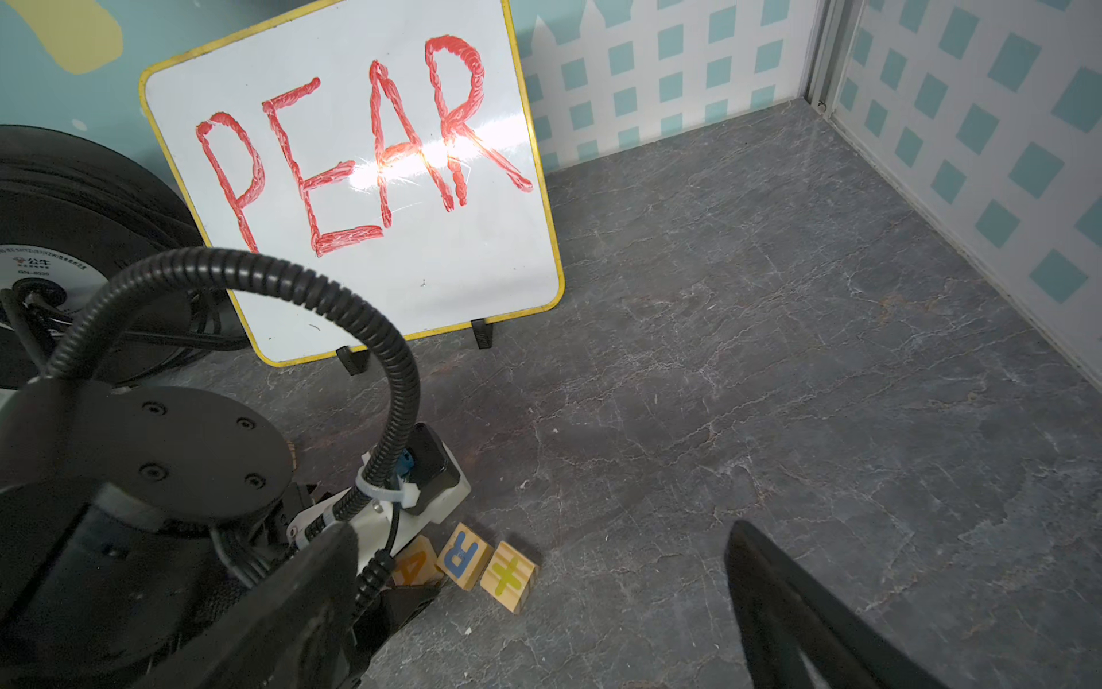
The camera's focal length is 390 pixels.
object width the block at (511, 572): 1.3 inches
more distant of the block at (511, 572) / the whiteboard at (258, 104): The whiteboard
